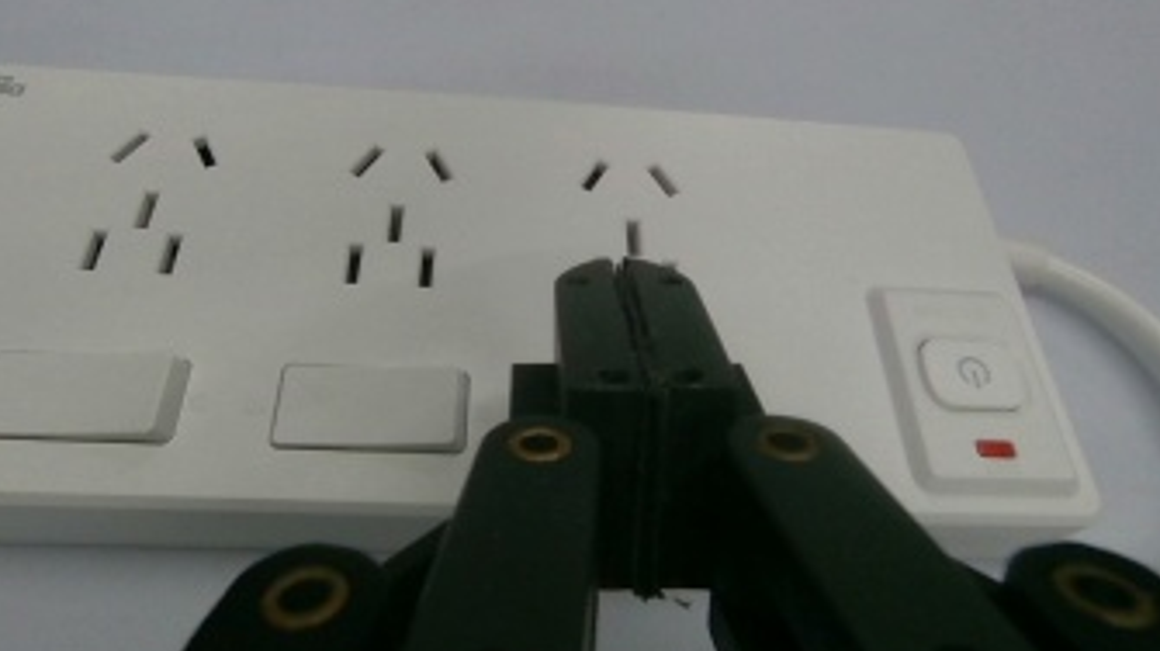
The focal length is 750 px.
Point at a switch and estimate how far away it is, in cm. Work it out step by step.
Pixel: (74, 396)
Endpoints: (76, 441), (79, 354)
Size in the image = √((79 - 76)² + (441 - 354)²) = 87 px
Real size ≈ 1.4 cm
Distance from the camera = focal length · real size / size in the image = 750 · 1.4 / 87 = 12.1 cm
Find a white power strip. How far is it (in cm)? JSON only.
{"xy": [181, 306], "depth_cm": 12.5}
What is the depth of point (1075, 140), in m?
0.206
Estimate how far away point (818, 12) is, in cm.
22.4
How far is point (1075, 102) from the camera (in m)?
0.214
